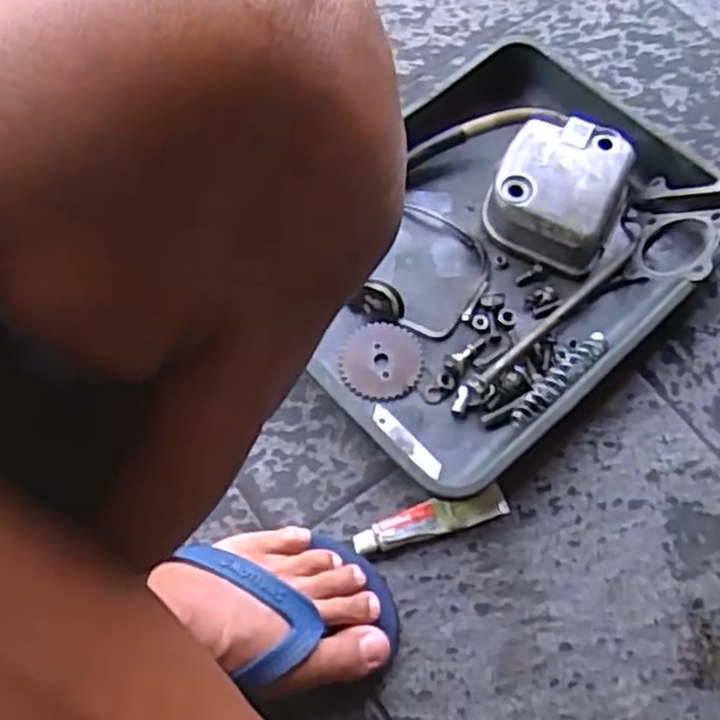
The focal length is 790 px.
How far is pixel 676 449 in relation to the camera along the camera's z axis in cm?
58.1

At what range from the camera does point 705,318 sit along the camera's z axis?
2.044 feet

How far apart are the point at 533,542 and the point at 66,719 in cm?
38.8

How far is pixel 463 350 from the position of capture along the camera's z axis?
1.987 feet

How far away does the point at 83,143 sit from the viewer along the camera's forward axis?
0.179 meters

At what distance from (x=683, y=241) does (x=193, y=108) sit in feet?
1.818

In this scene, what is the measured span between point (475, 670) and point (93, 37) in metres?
0.466

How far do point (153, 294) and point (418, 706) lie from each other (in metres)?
0.402

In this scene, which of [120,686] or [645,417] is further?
[645,417]

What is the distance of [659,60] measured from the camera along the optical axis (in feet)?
2.402

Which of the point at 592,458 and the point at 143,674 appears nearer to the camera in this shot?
the point at 143,674

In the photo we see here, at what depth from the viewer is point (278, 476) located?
22.87 inches

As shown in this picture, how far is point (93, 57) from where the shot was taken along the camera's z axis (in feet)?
0.550

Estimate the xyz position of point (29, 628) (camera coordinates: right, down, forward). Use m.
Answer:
(-0.094, 0.076, 0.226)

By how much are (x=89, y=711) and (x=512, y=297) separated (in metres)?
0.470

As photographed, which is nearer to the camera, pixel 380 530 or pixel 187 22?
pixel 187 22

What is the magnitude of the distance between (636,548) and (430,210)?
1.026ft

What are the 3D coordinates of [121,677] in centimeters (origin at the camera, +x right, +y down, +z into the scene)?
(-7.1, 9.4, 23.9)

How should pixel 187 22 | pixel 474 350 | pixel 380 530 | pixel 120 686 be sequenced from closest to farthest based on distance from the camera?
pixel 187 22
pixel 120 686
pixel 380 530
pixel 474 350

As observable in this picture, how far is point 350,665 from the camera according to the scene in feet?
1.626

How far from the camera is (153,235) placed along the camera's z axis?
197mm

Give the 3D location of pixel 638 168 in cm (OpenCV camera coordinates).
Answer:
(23.3, -16.1, 65.5)

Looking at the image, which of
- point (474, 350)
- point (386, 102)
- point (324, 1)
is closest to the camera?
point (324, 1)
